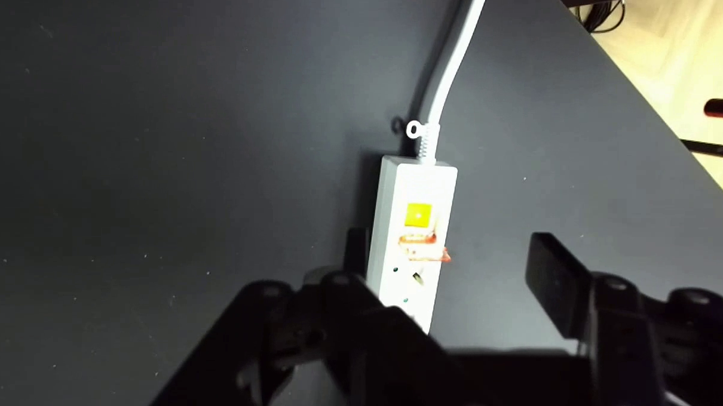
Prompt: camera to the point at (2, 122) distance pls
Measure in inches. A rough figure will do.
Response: 11 in

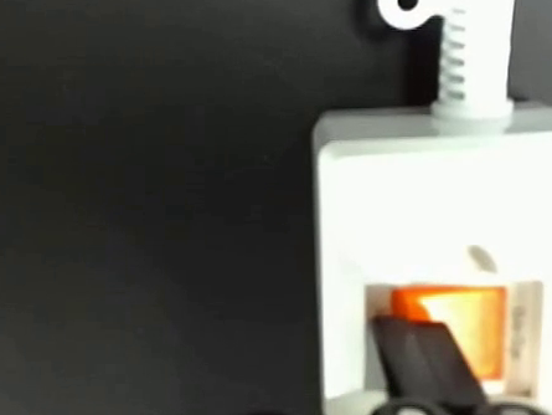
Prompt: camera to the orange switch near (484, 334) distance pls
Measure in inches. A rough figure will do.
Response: 7 in

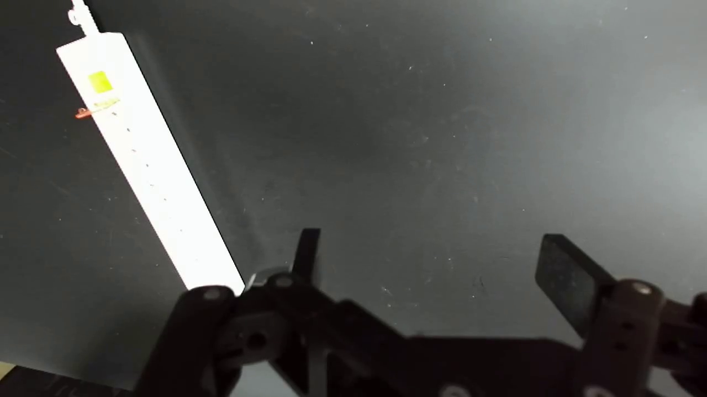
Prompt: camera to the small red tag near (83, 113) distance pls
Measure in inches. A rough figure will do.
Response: 18 in

